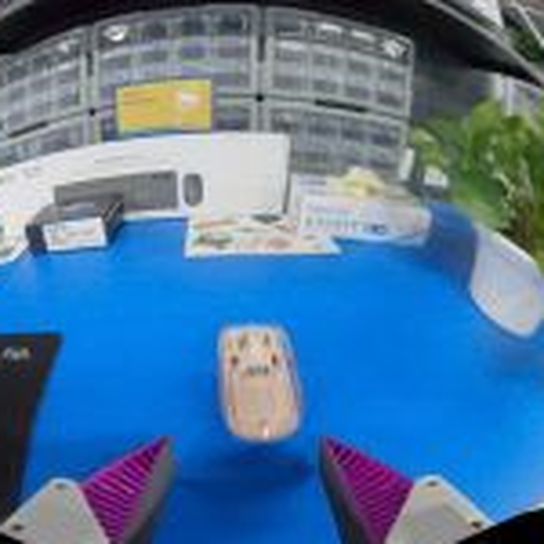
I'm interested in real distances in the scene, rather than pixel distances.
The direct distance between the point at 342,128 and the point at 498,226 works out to 35.3 centimeters.
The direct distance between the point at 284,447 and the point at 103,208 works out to 40.0 centimeters.
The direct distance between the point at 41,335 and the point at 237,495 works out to 24.6 centimeters.
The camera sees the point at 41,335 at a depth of 25.4 centimeters.
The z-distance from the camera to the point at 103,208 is 41.2 centimeters.
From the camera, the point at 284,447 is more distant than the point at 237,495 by 3.3 centimeters.
